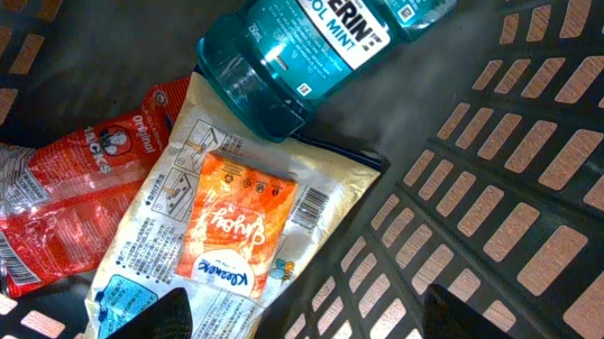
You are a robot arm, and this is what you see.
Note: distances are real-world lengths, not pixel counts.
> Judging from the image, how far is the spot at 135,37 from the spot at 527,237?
24.2 cm
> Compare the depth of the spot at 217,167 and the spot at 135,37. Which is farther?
the spot at 135,37
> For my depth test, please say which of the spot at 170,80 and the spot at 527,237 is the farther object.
the spot at 170,80
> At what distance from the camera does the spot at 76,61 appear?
23.6 cm
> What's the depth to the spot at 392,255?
20.8 cm
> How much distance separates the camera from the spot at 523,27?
20.2 cm
